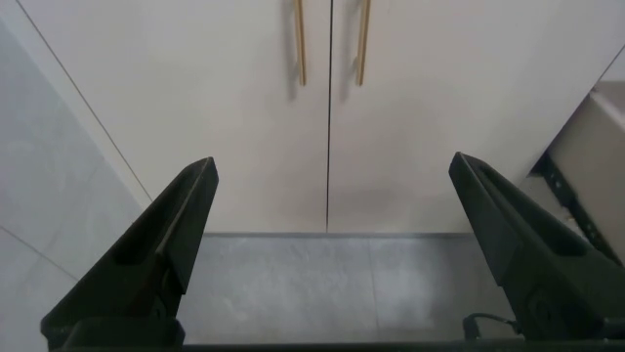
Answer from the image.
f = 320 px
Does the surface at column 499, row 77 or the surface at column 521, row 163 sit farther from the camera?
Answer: surface at column 521, row 163
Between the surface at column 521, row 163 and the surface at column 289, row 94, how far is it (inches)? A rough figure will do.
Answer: 18
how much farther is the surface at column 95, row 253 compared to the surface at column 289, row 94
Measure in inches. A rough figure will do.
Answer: 4
